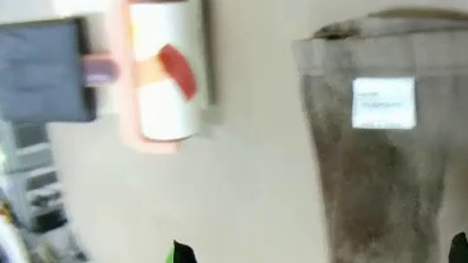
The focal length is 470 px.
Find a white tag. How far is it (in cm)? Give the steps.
Position in the image: (383, 101)
Opposite edges: (352, 104), (415, 104)
Apparent size = 415 - 352 = 63 px
True size ≈ 3.4 cm
Depth = focal length · true size / apparent size = 470 · 3.4 / 63 = 25.4 cm
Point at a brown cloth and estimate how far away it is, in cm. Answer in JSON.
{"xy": [402, 190], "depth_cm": 24.6}
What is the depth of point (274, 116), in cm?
33.0
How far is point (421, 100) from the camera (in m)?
0.227
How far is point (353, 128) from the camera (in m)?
0.252
